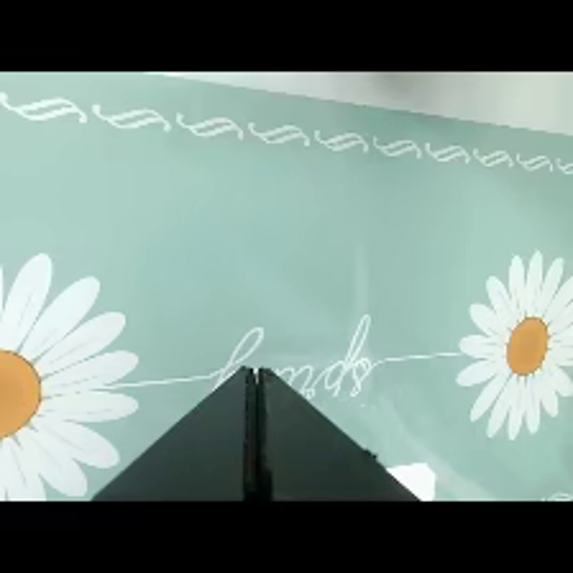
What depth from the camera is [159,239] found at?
26.9 centimetres

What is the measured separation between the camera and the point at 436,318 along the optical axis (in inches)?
13.77

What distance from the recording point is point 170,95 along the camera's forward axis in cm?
26.2

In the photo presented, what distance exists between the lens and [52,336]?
0.26m

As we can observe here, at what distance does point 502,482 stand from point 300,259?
0.22m

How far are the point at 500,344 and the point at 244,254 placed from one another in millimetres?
184

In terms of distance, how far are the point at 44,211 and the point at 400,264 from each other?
18.3 cm

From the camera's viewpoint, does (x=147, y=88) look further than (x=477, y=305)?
No

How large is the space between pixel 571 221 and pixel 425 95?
14.1cm

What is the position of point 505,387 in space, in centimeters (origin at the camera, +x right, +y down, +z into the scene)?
(14.9, 5.7, 38.4)

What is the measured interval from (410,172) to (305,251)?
75 mm

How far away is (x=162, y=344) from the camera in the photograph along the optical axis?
277 mm

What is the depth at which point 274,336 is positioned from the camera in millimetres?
303

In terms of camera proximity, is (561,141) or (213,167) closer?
(213,167)

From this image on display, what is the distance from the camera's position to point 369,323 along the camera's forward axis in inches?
12.92

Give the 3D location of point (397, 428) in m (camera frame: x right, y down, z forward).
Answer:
(0.074, 0.075, 0.349)

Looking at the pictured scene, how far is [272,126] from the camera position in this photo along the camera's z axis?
28.6cm

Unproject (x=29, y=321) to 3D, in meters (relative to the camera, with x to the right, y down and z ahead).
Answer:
(-0.097, 0.010, 0.250)

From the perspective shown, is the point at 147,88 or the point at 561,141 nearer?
the point at 147,88

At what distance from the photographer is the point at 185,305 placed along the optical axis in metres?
0.28

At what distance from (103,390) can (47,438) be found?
0.099 feet
